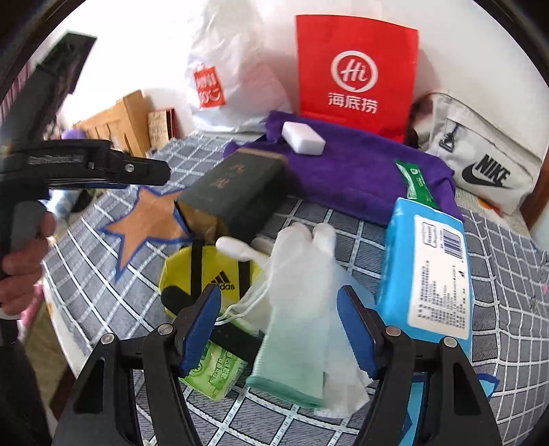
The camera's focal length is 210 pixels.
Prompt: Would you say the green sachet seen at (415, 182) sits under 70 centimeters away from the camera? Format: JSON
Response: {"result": true}

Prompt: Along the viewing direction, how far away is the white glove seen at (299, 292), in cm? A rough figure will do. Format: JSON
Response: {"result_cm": 15}

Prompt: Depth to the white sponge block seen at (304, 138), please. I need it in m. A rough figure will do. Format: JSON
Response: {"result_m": 0.33}

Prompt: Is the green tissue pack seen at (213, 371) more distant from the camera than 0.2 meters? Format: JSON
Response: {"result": false}

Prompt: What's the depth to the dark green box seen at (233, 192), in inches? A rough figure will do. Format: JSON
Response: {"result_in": 8}

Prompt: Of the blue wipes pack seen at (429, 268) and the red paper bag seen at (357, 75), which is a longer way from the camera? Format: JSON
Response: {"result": "red paper bag"}

